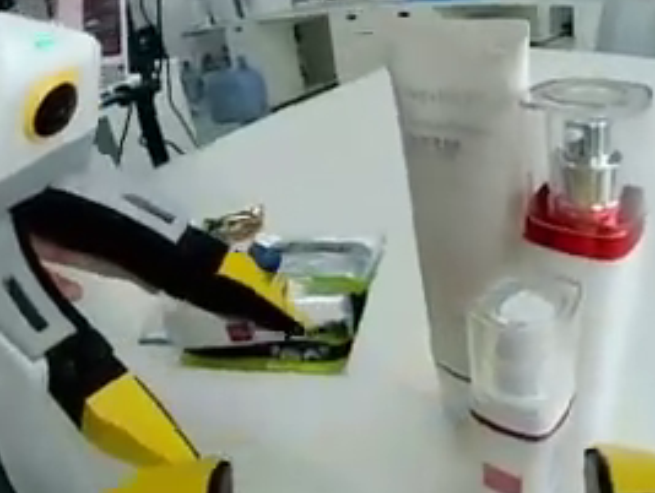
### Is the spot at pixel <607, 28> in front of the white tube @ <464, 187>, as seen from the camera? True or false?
false

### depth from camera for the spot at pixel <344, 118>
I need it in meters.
0.755

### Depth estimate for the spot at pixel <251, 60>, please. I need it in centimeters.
358.3

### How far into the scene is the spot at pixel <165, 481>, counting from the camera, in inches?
3.8

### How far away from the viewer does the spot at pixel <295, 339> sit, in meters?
0.326

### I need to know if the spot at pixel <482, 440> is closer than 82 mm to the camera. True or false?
false

